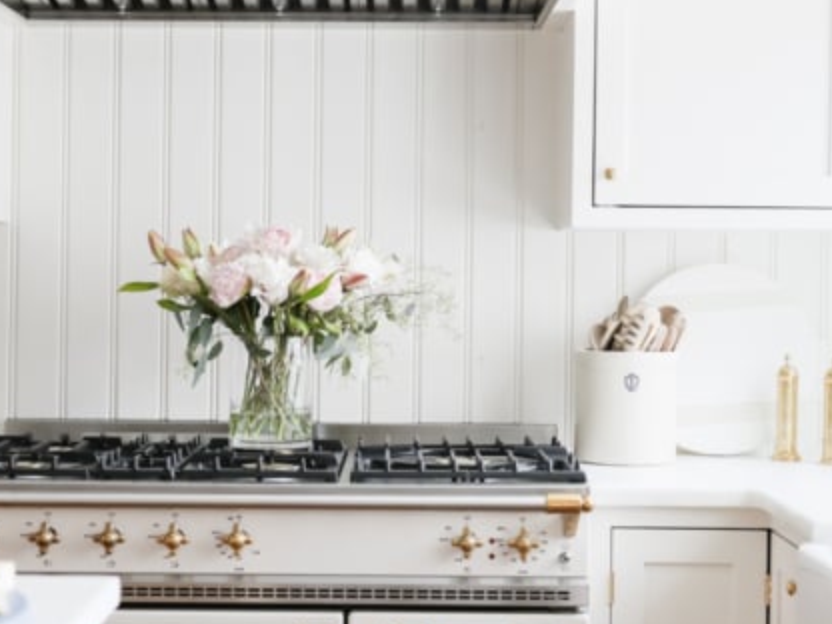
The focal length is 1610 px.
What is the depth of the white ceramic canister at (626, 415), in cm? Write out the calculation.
Edge pixels: (625, 352), (625, 467)
Actual span ≈ 21.5 cm
Span in the image = 467 - 352 = 115 px
Distance from the camera = focal length · actual span / span in the image = 1610 · 21.5 / 115 = 301.0 cm
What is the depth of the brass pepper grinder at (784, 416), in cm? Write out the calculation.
Edge pixels: (786, 357), (786, 462)
Actual span ≈ 20.6 cm
Span in the image = 462 - 357 = 105 px
Distance from the camera = focal length · actual span / span in the image = 1610 · 20.6 / 105 = 315.9 cm
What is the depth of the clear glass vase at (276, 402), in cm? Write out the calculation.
Edge pixels: (270, 340), (270, 452)
Actual span ≈ 20.2 cm
Span in the image = 452 - 340 = 112 px
Distance from the camera = focal length · actual span / span in the image = 1610 · 20.2 / 112 = 290.4 cm
